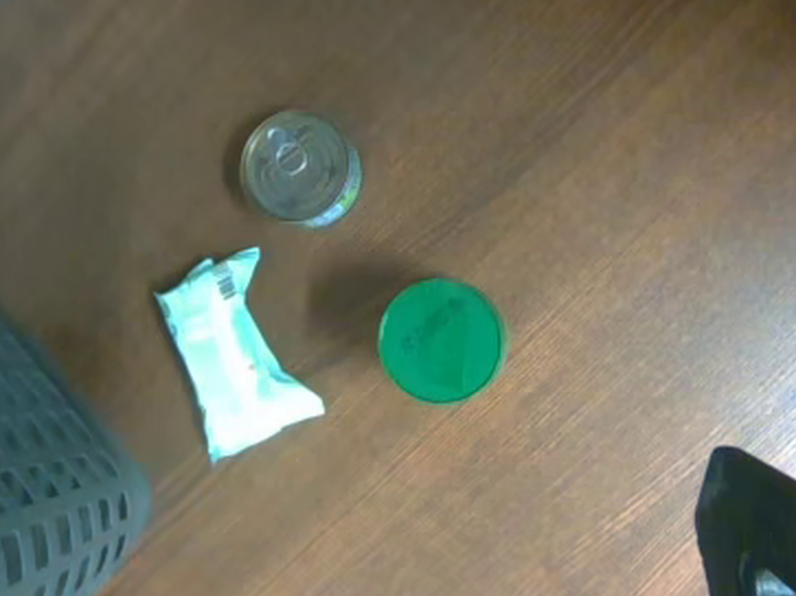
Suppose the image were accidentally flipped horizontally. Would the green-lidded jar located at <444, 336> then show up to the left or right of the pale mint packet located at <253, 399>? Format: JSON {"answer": "left"}
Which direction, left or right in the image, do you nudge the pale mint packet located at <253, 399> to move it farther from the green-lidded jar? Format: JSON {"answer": "left"}
